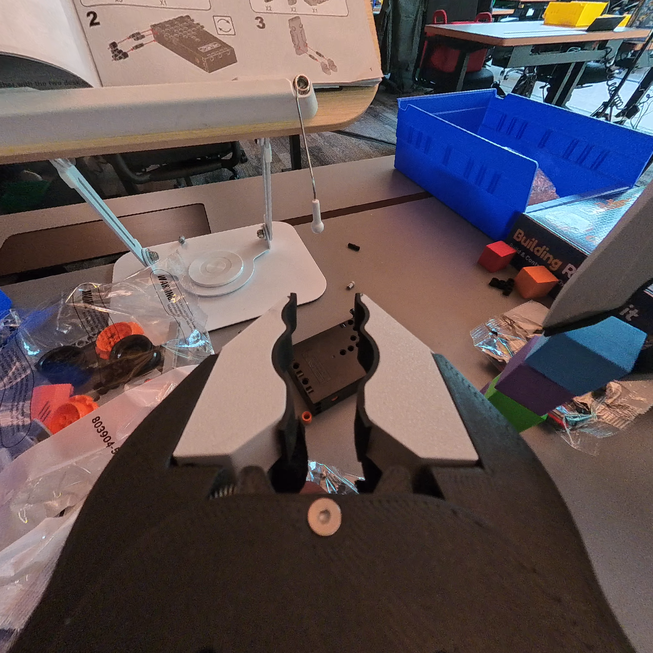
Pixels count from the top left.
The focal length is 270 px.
**What is the distance between the camera and the blue cube seen at (x=583, y=353)?**
4.3 inches.

**Estimate depth: the black perforated box seen at (x=325, y=367).**
8.8 inches.

**Please identify which of the open instruction booklet seen at (x=212, y=38) and the blue bin seen at (x=459, y=159) is nearest the camera.**
The open instruction booklet.

**Is the white book stand seen at (x=282, y=268) nearer the camera than the spot at pixel (x=328, y=422), or is it the reverse?**
The spot at pixel (x=328, y=422).

